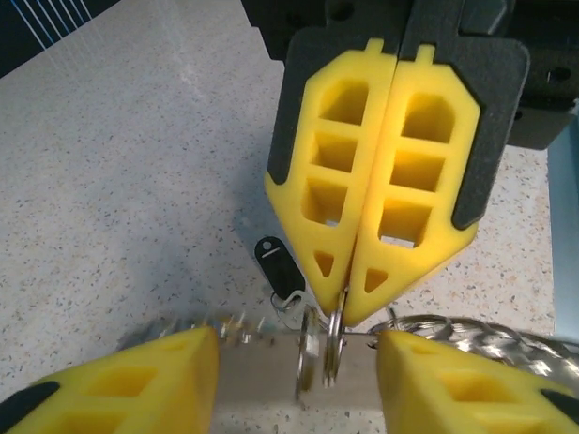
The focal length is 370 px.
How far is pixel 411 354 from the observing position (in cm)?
7.6

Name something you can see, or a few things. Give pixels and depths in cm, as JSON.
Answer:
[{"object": "black tag", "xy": [276, 264], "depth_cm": 25.0}]

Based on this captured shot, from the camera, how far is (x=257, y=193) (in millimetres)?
313

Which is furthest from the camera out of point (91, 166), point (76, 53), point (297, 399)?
point (76, 53)

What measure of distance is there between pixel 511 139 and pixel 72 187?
0.37 meters

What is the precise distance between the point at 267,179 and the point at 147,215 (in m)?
0.25

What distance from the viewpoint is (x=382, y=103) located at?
0.271 feet

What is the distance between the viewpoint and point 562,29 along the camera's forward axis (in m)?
0.09

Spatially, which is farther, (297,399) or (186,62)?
(186,62)

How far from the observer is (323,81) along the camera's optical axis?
0.287 feet

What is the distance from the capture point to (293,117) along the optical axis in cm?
9.0

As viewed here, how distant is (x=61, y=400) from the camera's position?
0.06 metres

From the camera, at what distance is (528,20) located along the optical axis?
0.312 feet

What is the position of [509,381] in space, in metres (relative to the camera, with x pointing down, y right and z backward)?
(0.030, 0.040, -0.066)

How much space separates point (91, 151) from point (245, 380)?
30.4 cm

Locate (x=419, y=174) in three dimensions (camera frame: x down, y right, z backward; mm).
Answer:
(-10, 31, -86)

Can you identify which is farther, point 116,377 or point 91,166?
point 91,166

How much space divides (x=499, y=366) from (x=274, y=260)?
0.617ft
